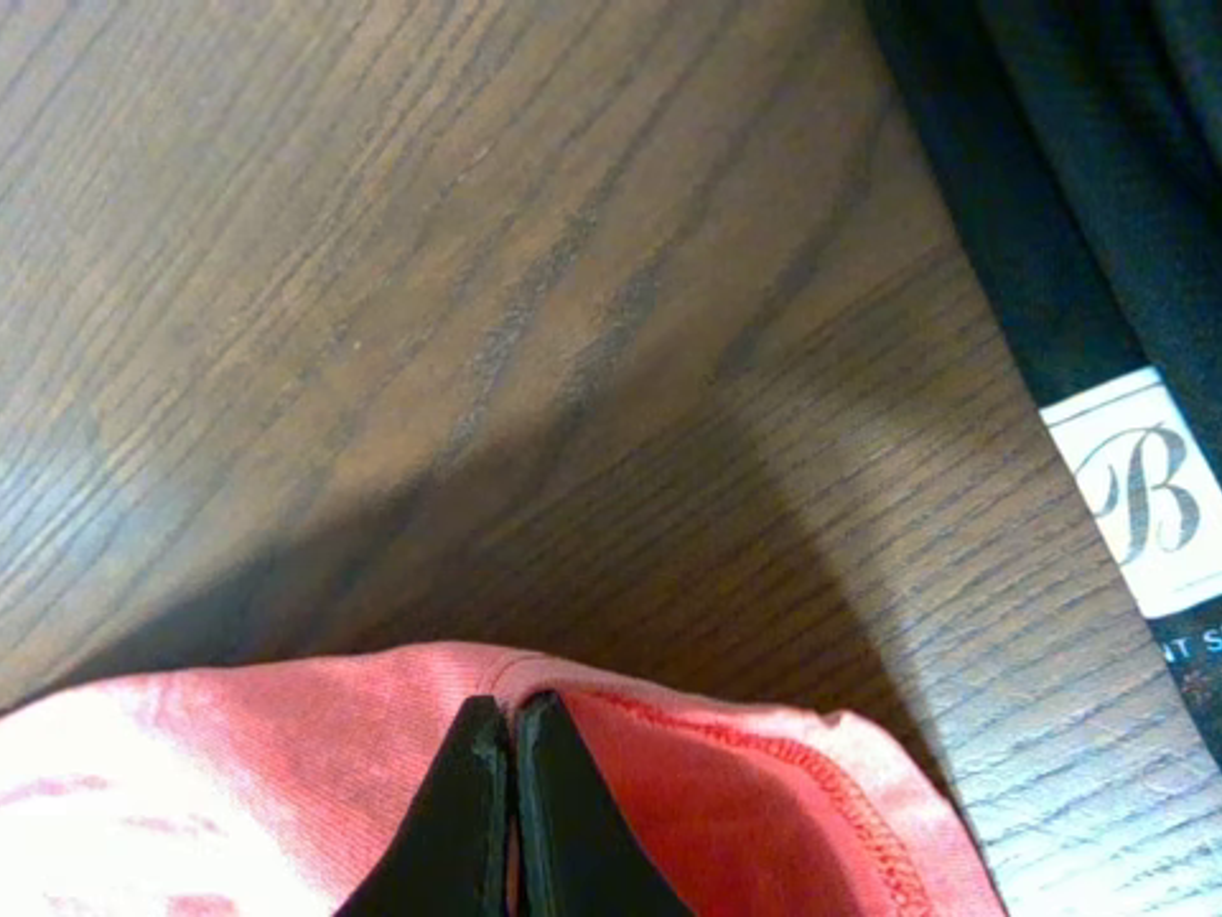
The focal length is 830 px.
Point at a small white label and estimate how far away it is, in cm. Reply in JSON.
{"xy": [1172, 533], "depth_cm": 12.8}
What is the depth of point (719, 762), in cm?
15.4
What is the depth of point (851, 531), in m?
0.152
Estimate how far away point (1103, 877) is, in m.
0.136
